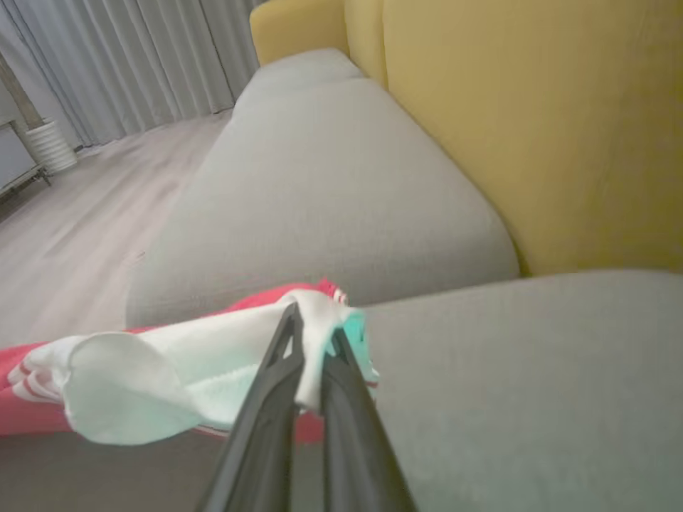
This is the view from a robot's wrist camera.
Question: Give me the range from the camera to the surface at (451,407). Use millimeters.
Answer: 228 mm

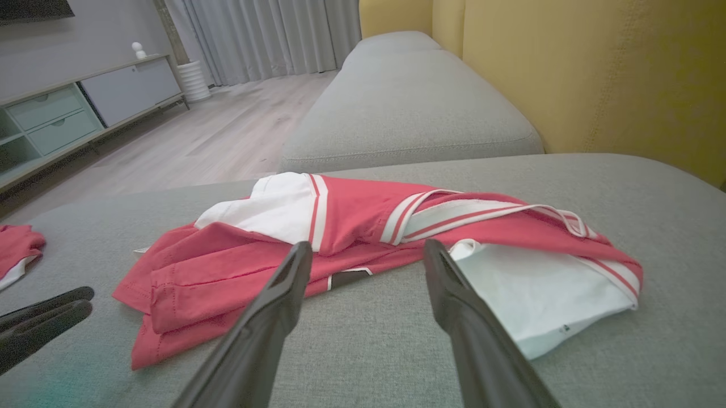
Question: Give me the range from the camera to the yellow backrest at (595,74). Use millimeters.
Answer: 433 mm

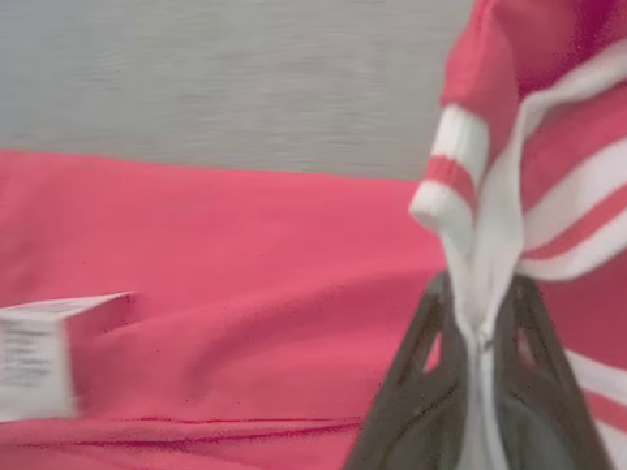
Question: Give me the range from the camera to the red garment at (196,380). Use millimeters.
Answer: 210 mm

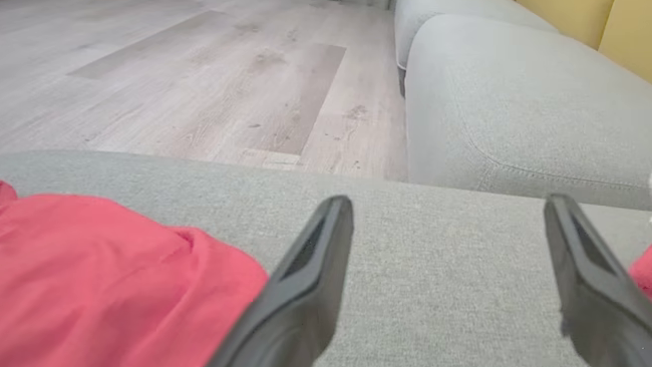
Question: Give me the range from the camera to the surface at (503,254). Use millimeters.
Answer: 317 mm

